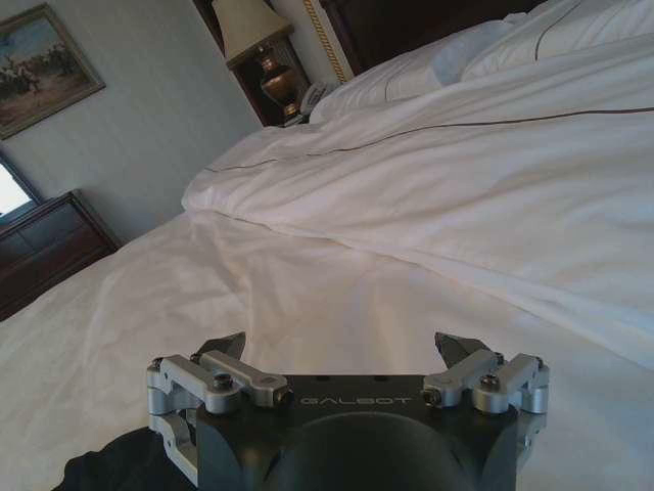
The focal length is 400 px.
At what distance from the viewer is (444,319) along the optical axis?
0.333 meters

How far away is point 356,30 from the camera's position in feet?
5.909

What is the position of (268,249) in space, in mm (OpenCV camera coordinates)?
(-91, 0, 678)

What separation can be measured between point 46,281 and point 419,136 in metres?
2.933

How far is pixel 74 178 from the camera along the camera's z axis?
3.017 meters

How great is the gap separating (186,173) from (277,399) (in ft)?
11.489

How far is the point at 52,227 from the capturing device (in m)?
2.615

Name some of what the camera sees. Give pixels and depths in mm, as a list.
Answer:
- T-shirt (112, 465): 387 mm

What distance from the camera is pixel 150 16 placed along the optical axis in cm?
305.4

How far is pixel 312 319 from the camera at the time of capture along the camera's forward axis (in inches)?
17.16

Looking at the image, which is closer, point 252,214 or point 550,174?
point 550,174

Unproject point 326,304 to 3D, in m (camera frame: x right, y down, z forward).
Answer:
(0.005, 0.062, 0.452)

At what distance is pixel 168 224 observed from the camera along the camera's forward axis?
1415mm

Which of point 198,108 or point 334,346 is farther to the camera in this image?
point 198,108

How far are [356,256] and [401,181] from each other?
12.0 cm

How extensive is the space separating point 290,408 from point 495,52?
0.979m

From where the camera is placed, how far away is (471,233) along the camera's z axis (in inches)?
13.29

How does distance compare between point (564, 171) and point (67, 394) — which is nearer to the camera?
point (564, 171)
